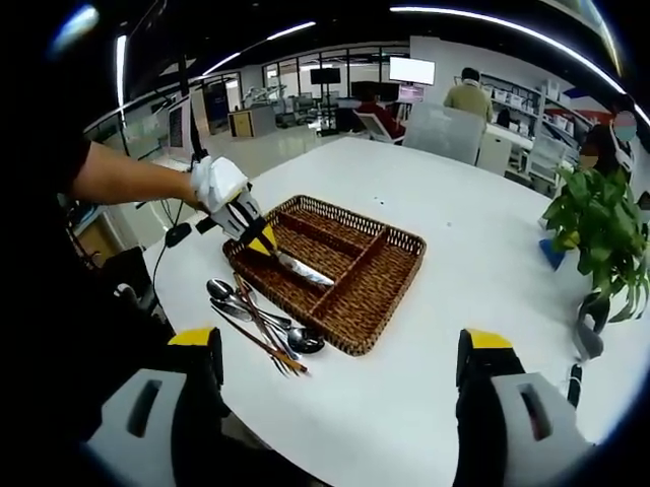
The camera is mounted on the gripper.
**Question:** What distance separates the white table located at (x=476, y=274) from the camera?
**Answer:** 0.386 metres

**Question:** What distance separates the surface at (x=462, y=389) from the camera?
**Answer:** 0.062 metres

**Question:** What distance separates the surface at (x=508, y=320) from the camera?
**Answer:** 0.292 metres

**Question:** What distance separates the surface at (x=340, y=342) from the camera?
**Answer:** 0.281 metres

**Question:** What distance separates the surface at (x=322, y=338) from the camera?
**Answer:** 0.294 metres

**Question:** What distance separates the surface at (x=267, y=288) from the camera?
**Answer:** 0.339 metres

